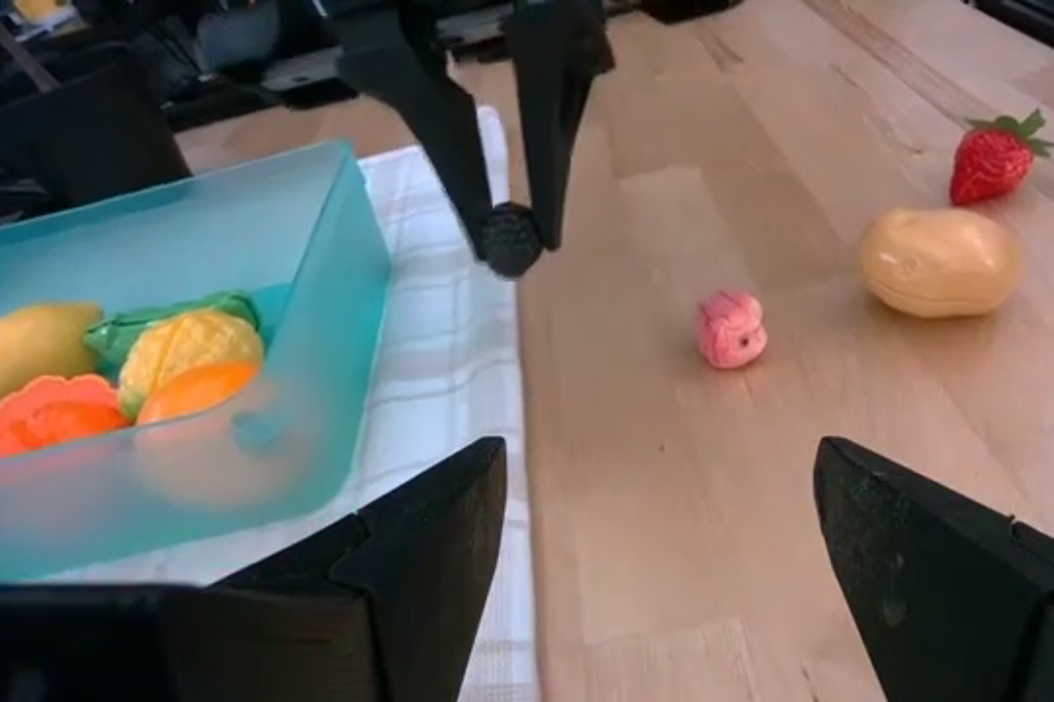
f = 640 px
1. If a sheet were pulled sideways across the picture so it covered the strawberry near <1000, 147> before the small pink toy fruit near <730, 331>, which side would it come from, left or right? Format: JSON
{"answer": "right"}
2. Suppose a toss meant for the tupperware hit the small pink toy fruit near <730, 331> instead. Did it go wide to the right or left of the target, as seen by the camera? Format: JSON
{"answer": "right"}
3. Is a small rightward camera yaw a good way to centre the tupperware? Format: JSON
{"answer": "no"}
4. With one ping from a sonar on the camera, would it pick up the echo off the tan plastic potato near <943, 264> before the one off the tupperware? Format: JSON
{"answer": "yes"}
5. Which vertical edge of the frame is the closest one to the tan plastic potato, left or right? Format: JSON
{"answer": "right"}
